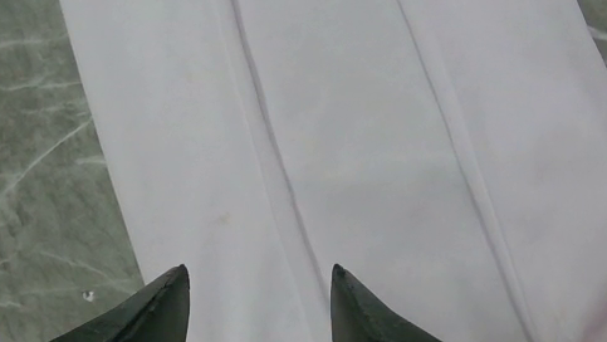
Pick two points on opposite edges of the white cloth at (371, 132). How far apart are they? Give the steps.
Real size ≈ 27.1 cm
Edges: (122, 208), (600, 63)
Size in the image = √((600 - 122)² + (208 - 63)²) = 500 px
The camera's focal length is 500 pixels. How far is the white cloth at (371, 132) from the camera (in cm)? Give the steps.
Distance from the camera = focal length × real size / size in the image = 500 × 27.1 / 500 = 27.1 cm
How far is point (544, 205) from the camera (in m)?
0.252
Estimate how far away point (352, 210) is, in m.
0.271
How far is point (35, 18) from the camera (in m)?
0.309
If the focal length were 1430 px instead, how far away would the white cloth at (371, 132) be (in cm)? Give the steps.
Distance from the camera = focal length × real size / size in the image = 1430 × 27.1 / 500 = 77.5 cm
